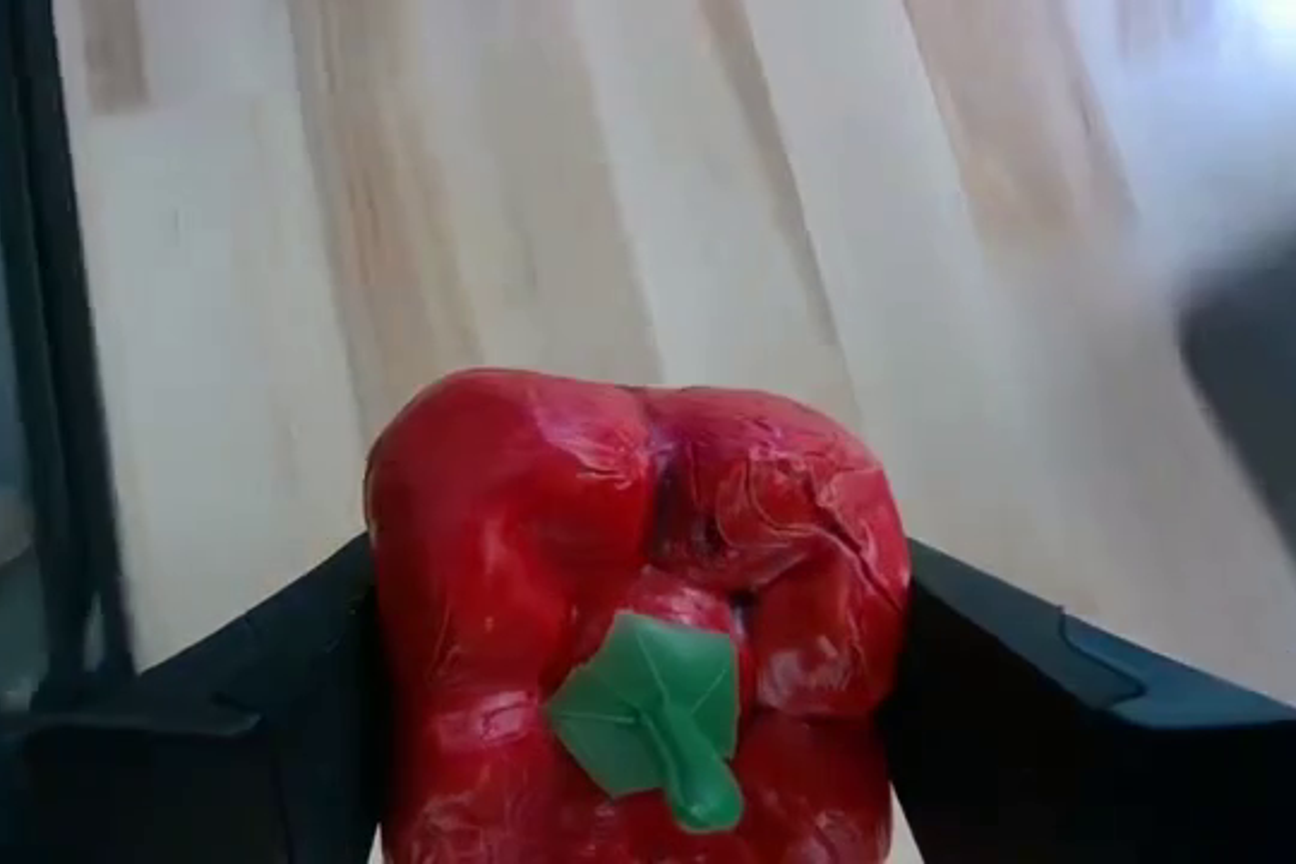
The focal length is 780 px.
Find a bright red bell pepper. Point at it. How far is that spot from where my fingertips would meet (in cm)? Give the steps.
Where the fingertips would meet: pixel (649, 564), depth ≈ 10.9 cm
Bright red bell pepper: pixel (634, 598), depth ≈ 8.1 cm
Ahead = object depth - fingertip depth = 8.1 - 10.9 = -2.8 cm
Right of the fingertips ≈ -0.4 cm
Down from the fingertips ≈ -0.1 cm
Total distance = √(ahead² + right² + down²) = √((-2.8)² + (-0.4)² + (-0.1)²) = 2.8 cm
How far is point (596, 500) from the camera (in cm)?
8.0
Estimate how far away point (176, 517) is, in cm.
19.5
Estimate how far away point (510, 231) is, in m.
0.206
